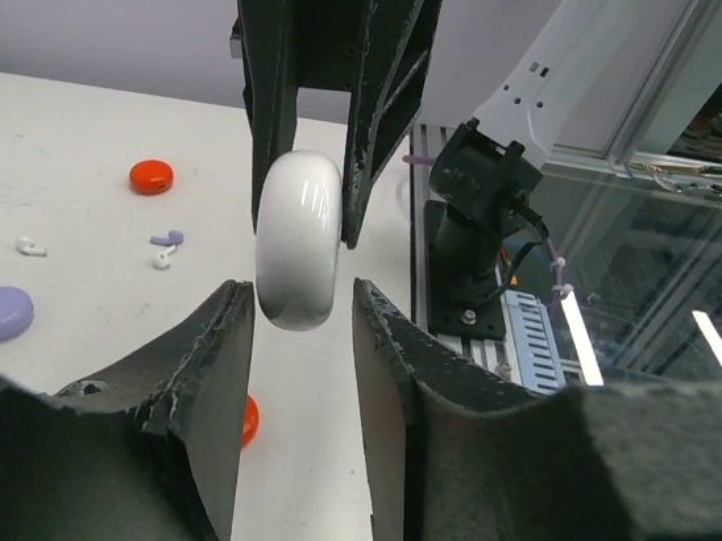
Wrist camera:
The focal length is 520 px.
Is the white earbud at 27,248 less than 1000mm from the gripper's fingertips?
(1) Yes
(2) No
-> (1)
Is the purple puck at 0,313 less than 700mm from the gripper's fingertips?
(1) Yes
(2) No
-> (1)
